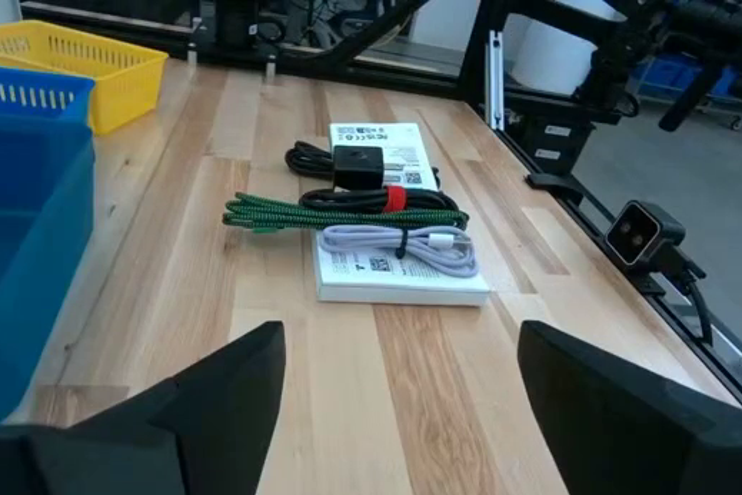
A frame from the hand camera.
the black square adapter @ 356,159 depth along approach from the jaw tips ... 29.7cm
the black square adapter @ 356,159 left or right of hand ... Left
